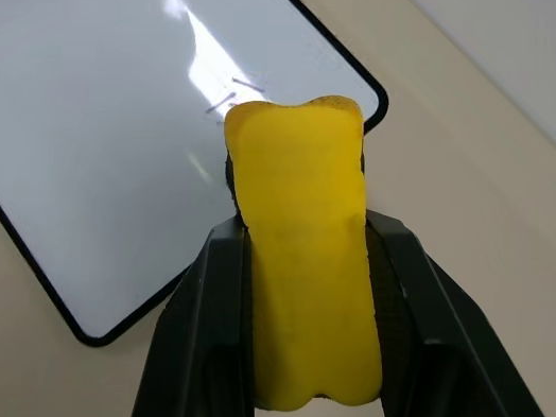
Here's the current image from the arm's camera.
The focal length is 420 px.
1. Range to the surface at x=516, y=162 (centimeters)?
25.1 centimeters
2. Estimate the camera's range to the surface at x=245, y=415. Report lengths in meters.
0.065 meters
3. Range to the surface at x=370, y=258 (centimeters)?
8.3 centimeters
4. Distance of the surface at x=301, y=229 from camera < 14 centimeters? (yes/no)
Yes
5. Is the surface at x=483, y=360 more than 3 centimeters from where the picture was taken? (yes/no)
Yes
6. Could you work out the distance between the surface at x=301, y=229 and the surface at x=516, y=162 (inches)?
8.7 inches
